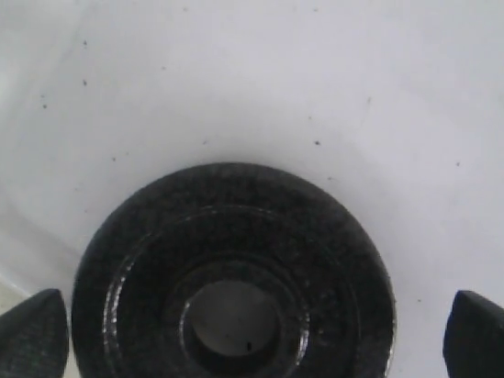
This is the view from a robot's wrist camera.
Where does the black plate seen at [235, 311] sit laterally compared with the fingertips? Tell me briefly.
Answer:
0.008 metres left or so.
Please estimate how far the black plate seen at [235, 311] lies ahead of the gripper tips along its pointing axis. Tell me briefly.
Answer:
About 0.021 metres, forward only.
